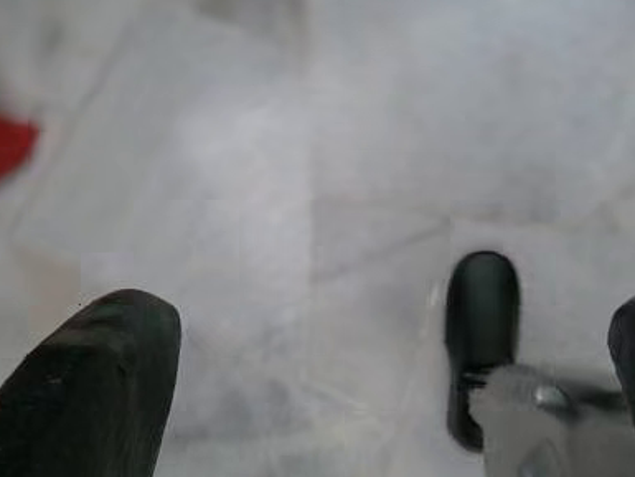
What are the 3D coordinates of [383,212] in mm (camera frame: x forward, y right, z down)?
(654, 64, -25)

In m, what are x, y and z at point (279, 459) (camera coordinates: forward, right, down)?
(0.663, -0.038, 0.222)

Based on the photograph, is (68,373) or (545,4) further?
(545,4)

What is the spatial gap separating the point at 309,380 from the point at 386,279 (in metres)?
0.13

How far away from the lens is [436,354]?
649mm

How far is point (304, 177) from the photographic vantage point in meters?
0.66

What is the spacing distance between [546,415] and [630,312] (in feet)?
0.76

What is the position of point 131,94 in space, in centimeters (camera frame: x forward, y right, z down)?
(67.8, -18.3, -14.0)

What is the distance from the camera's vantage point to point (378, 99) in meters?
0.66

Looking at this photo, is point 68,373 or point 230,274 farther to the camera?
point 230,274

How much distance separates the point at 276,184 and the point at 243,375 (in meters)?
0.19

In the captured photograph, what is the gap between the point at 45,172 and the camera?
689mm

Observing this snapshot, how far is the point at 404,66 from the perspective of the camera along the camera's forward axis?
2.140 feet

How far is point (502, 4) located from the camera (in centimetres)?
64.3

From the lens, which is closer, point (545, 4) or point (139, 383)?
point (139, 383)

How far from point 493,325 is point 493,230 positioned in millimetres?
113

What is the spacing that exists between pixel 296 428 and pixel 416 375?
13.1 centimetres

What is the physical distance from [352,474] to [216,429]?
143 millimetres

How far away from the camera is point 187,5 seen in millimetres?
673

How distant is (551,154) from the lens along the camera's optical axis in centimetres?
63.9

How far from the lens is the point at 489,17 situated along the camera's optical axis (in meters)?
0.65
